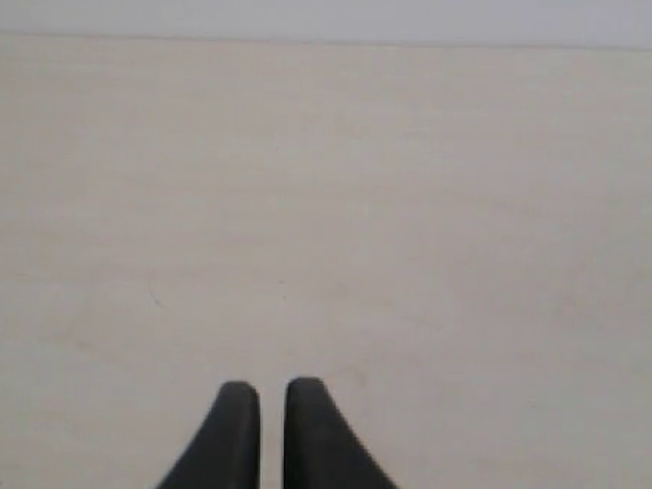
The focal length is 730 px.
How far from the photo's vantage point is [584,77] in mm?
611

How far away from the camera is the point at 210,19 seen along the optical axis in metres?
0.652

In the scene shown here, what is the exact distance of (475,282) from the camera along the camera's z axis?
407 mm

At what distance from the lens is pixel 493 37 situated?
651 mm

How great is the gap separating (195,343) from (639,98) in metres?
0.412

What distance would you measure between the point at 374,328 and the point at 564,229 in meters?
0.146

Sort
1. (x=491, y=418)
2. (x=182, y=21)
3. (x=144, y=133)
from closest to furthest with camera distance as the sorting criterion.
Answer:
(x=491, y=418) < (x=144, y=133) < (x=182, y=21)

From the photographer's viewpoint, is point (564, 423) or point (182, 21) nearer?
point (564, 423)

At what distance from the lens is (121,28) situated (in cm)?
66.1

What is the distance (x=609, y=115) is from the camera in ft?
1.843

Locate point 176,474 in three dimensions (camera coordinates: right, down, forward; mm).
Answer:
(-18, 27, 85)

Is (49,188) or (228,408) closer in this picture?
(228,408)

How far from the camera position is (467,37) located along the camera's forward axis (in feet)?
2.139

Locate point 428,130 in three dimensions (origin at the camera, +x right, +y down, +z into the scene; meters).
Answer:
(0.074, -0.083, 0.537)

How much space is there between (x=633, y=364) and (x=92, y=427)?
25.6 centimetres

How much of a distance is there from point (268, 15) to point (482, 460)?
458 millimetres

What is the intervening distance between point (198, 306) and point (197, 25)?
0.361 meters

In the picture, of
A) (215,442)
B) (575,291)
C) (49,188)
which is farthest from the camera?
(49,188)

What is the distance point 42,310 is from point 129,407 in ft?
0.279

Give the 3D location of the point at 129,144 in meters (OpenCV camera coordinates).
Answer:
(-0.140, -0.072, 0.512)

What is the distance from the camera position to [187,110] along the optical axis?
0.555 m

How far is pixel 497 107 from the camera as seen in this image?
1.864 feet

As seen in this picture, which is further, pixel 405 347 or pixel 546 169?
pixel 546 169
